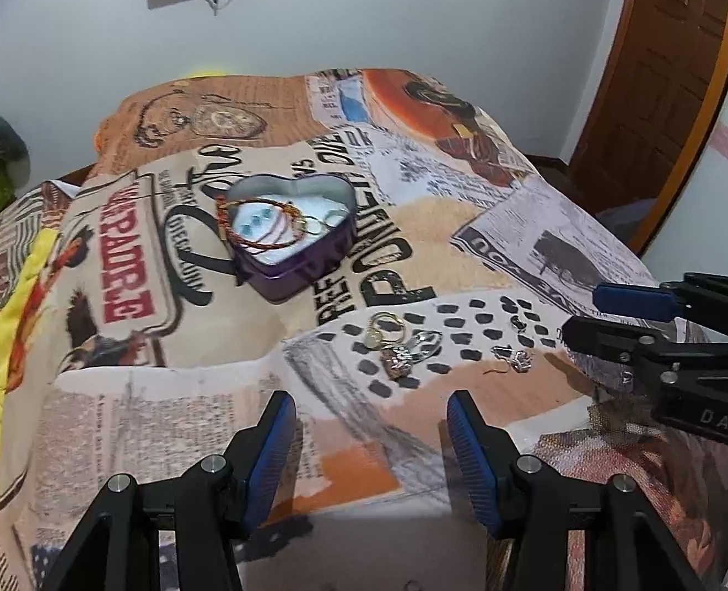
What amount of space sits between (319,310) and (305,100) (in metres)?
0.59

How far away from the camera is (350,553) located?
88mm

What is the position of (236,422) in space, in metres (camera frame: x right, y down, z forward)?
(-0.065, 0.063, 0.153)

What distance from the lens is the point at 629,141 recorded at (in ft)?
4.32

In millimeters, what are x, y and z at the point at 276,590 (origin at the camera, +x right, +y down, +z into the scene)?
(-30, 98, 78)

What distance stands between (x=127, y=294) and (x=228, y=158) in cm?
22.0

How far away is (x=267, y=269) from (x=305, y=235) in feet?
0.13

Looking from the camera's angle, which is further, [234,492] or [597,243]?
[597,243]

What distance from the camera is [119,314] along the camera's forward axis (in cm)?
18.5

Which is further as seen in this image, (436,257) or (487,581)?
(436,257)

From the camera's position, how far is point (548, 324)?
7.28 inches

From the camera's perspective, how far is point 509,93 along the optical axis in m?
1.46

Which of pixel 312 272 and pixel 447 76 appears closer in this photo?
pixel 312 272

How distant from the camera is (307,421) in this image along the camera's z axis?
13.5cm

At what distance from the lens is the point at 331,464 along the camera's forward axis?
4.70 inches

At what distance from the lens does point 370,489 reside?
0.11 meters

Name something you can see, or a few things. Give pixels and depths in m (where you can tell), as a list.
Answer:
- purple heart-shaped tin [292,233]: 0.224 m
- wooden door [669,85]
- bedspread [205,399]: 0.160 m

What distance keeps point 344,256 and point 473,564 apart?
0.20 m
